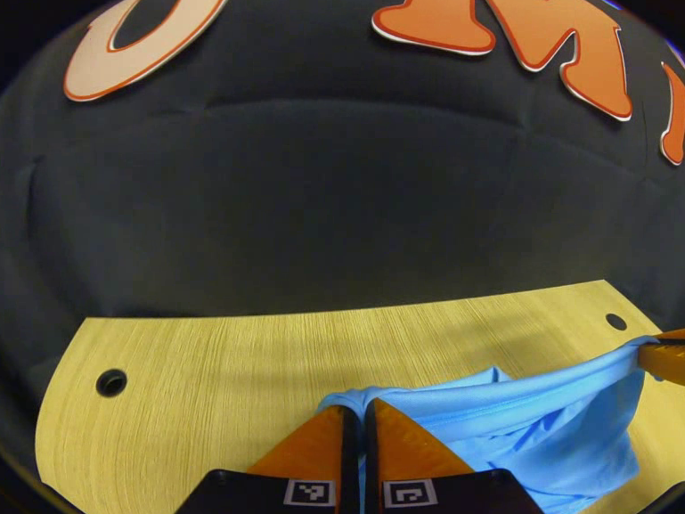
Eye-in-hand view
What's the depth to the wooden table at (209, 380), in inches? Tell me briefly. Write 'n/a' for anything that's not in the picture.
About 11.7 inches.
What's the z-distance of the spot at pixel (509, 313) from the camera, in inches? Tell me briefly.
I'd say 16.1 inches.
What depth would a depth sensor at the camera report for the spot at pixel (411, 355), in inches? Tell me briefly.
Maybe 13.5 inches.
